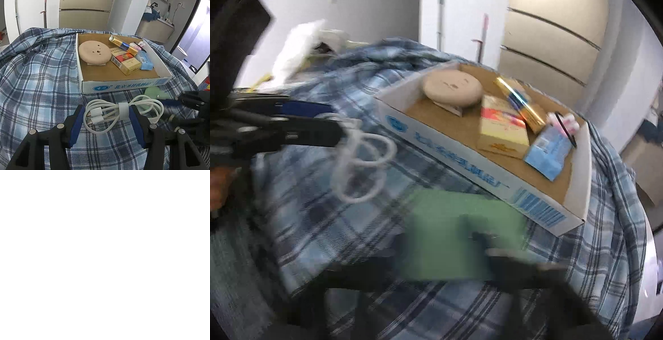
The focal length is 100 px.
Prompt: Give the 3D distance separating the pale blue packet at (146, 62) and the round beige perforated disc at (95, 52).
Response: 14.8 cm

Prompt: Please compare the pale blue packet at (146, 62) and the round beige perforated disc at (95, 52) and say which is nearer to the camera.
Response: The round beige perforated disc

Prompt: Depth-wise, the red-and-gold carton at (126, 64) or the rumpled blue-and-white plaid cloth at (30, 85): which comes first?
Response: The rumpled blue-and-white plaid cloth

